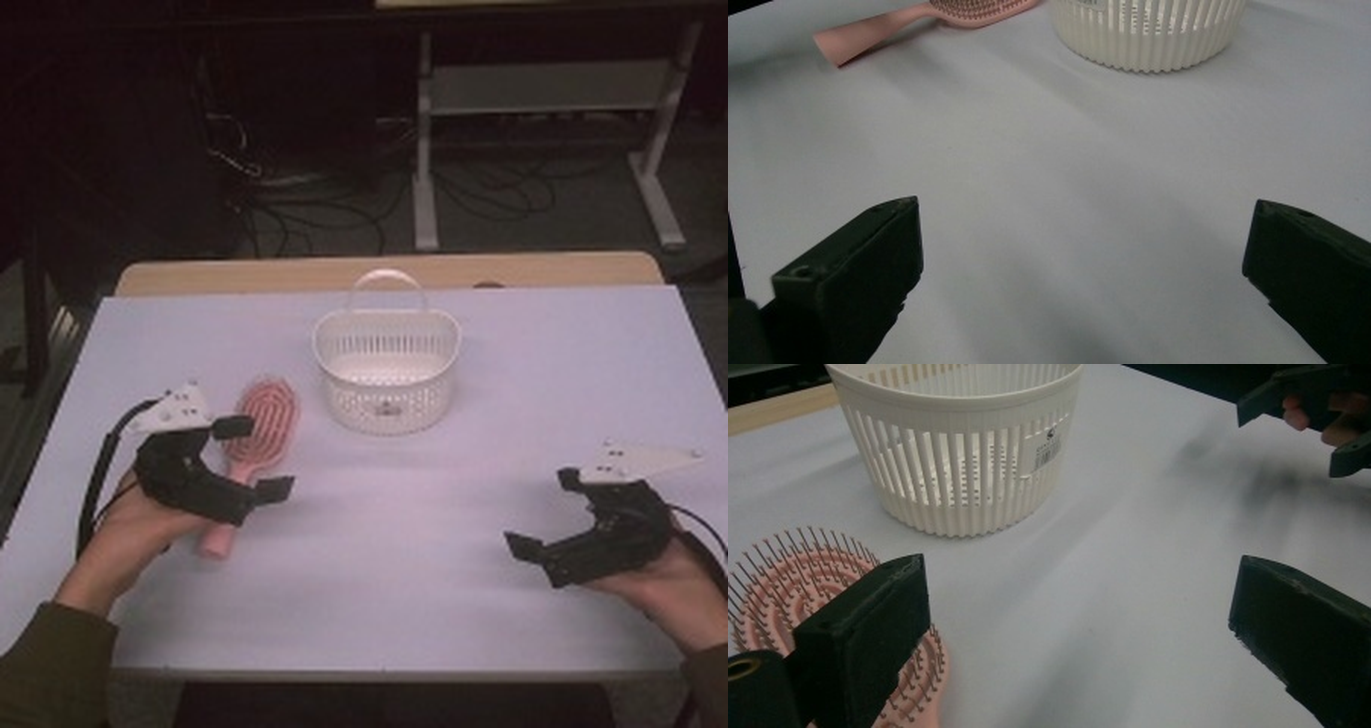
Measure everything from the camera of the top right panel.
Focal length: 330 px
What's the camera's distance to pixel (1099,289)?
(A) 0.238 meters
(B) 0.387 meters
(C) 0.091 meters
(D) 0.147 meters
(D)

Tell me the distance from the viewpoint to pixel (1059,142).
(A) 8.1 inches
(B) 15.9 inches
(A)

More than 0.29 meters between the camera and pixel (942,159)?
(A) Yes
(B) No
(B)

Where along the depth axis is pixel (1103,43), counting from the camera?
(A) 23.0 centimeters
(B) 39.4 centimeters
(A)

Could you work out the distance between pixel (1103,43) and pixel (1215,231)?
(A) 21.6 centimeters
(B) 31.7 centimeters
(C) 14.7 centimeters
(C)

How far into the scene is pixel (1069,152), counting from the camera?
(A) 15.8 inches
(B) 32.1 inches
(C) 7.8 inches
(C)

